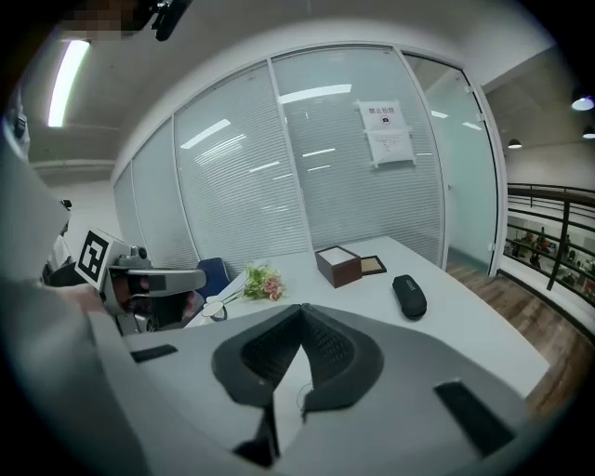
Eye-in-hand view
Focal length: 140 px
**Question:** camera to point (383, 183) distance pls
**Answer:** approximately 846 mm

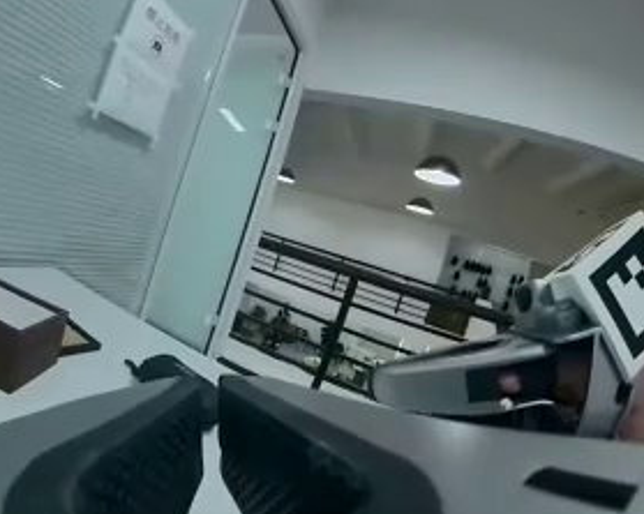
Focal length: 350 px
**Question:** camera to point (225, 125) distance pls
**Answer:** approximately 1728 mm

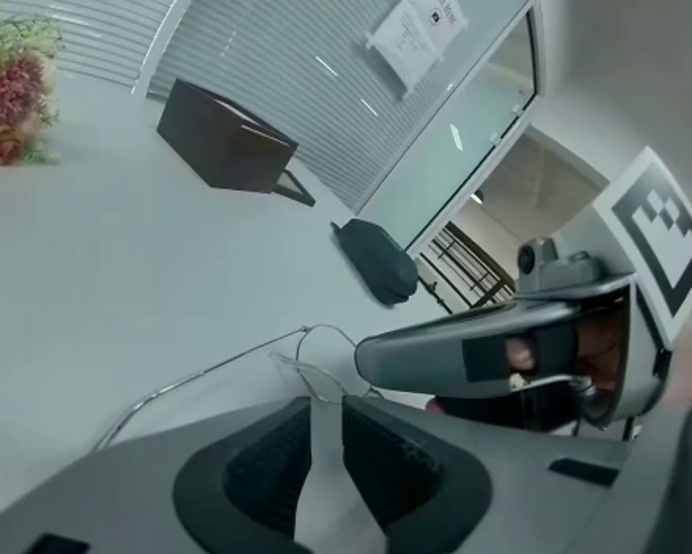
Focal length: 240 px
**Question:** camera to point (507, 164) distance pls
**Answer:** approximately 3191 mm

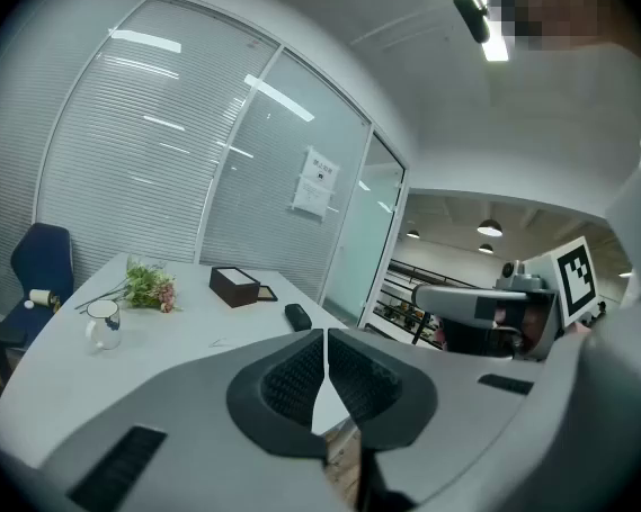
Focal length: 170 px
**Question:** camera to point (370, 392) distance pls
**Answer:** approximately 67 mm

